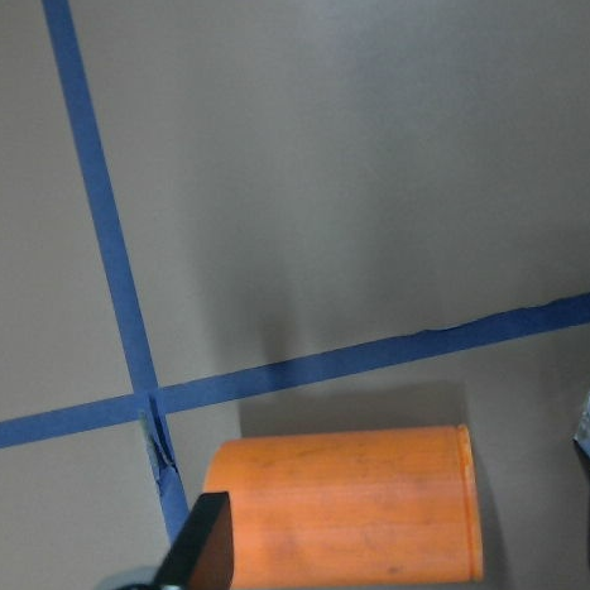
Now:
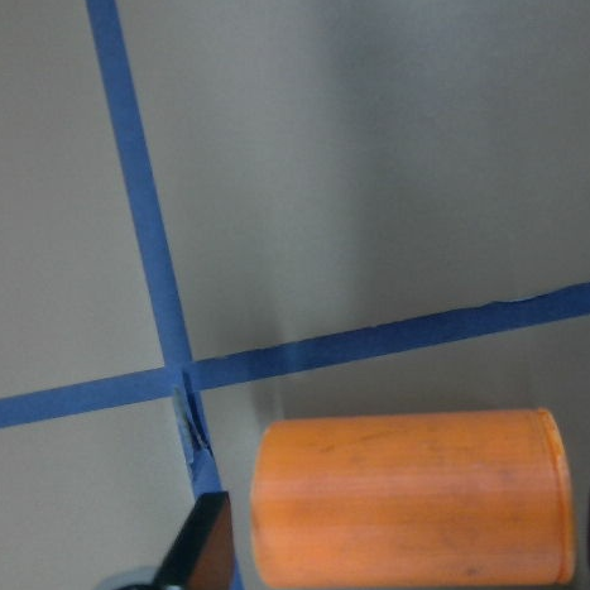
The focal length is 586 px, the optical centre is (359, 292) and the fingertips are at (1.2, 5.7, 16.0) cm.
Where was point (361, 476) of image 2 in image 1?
[297, 487]
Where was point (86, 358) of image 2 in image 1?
[64, 387]
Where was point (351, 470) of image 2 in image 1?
[288, 482]
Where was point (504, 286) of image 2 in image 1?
[434, 315]
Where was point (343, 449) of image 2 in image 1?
[281, 464]
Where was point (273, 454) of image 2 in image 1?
[221, 469]
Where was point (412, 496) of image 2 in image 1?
[340, 503]
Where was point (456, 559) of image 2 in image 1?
[379, 559]
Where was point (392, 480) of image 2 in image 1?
[323, 490]
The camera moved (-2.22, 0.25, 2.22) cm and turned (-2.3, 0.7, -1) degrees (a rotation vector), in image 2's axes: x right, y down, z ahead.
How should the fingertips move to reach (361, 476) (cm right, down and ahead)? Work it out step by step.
Match in image 1: (297, 487)
Lens distortion: small
Corrected for the turn = (297, 487) rotated by (2.3, -0.7, 1) degrees = (287, 460)
Parallax in x = 287 - 361 = -74 px
Pixels from centre = 287 - 359 = -72 px
Depth = (focal length * move right - pixels from centre * move ahead) / parallax = (586 * (-2.22) - (-72) * 2.22) / (-74) = (-1300.92 - (-159.84)) / (-74) = -1141.08 / (-74) = 15.4 cm
Right of the camera = (x - centre x) * depth / focal length = (361 - 359) * 15.4 / 586 = 0.1 cm
Down from the camera = (y - centre y) * depth / focal length = (476 - 292) * 15.4 / 586 = 4.8 cm
Offset = (right, down, depth) - fingertips = (0.1, 4.8, 15.4) - (1.2, 5.7, 16.0) = (-1.1, -0.9, -0.6) cm
Between the fingers? yes
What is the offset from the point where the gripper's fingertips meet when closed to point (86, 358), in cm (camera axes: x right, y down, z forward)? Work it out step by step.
Match in image 1: (64, 387)
Lens distortion: small
Corrected for the turn = (64, 387) rotated by (2.3, -0.7, 1) degrees = (55, 358)
Parallax in x = 55 - 86 = -31 px
Pixels from centre = 55 - 359 = -304 px
Depth = (focal length * move right - pixels from centre * move ahead) / parallax = (586 * (-2.22) - (-304) * 2.22) / (-31) = (-1300.92 - (-674.88)) / (-31) = -626.04 / (-31) = 20.2 cm
Right of the camera = (x - centre x) * depth / focal length = (86 - 359) * 20.2 / 586 = -9.4 cm
Down from the camera = (y - centre y) * depth / focal length = (358 - 292) * 20.2 / 586 = 2.3 cm
Offset = (right, down, depth) - fingertips = (-9.4, 2.3, 20.2) - (1.2, 5.7, 16.0) = (-10.6, -3.4, 4.2) cm
Between the fingers? no
